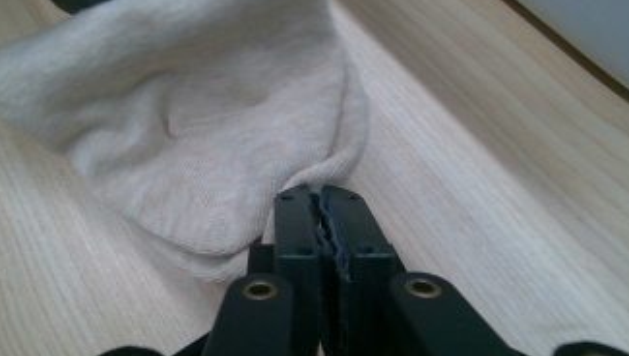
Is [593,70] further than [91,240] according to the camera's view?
Yes

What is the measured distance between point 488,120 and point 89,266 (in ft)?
0.426

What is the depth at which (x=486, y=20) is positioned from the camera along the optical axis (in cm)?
15.2

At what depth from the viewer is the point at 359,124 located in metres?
0.103

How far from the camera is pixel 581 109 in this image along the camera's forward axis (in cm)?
14.0

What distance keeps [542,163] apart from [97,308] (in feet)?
0.453

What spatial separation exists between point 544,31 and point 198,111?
0.122 m

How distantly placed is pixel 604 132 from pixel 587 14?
3.6cm

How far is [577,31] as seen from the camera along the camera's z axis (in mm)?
138

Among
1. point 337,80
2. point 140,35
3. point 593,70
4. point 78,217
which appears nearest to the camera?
point 140,35

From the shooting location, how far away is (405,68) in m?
0.144

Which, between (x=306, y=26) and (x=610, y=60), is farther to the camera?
(x=610, y=60)

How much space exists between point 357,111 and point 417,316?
0.191 feet

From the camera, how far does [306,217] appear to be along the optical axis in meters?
0.080

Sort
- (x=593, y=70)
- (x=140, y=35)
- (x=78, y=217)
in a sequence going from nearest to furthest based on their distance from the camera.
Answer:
(x=140, y=35) < (x=78, y=217) < (x=593, y=70)

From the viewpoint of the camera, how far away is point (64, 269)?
0.117m

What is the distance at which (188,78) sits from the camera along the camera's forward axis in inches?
3.67

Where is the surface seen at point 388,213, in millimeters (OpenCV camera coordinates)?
(21, 11, 126)

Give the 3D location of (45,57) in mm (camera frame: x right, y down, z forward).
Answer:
(-52, -24, 78)

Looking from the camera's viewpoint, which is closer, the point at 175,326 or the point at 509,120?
the point at 175,326

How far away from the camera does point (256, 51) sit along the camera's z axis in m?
0.094

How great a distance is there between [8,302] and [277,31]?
0.352 feet

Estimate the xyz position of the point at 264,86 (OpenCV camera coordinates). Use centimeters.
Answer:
(-1.2, -2.2, 10.0)
